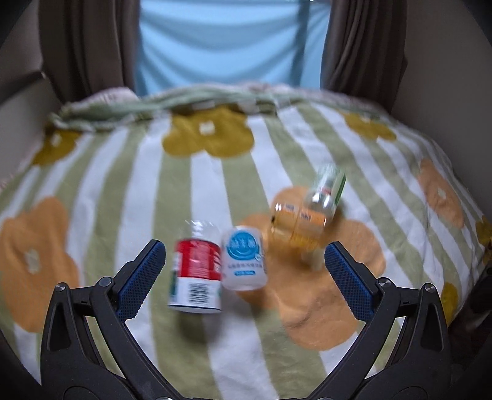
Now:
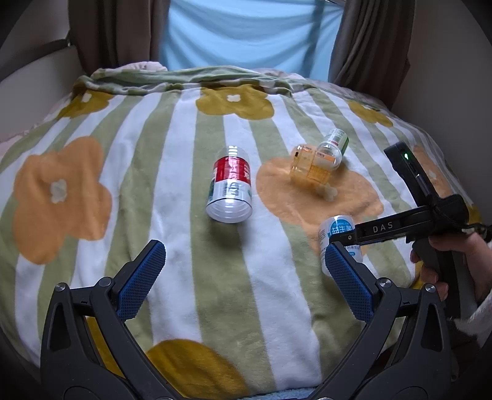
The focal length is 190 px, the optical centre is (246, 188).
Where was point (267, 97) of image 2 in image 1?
[246, 122]
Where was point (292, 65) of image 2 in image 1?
[280, 73]
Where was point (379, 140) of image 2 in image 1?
[383, 162]
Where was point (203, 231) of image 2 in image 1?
[165, 321]
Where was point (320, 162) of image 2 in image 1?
[304, 228]
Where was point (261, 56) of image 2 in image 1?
[245, 67]
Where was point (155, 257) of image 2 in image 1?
on the gripper
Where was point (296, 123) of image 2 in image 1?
[281, 156]
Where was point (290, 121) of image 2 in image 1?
[273, 153]
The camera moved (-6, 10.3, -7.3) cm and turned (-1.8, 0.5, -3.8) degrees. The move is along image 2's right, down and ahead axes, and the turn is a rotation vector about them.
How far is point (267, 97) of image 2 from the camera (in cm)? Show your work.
Match in image 1: (246, 122)
Lens distortion: too large to triangulate
Estimated depth ~ 58.6 cm
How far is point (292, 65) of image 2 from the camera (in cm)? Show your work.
Match in image 1: (280, 73)
Lens distortion: too large to triangulate
Estimated depth ~ 102.2 cm
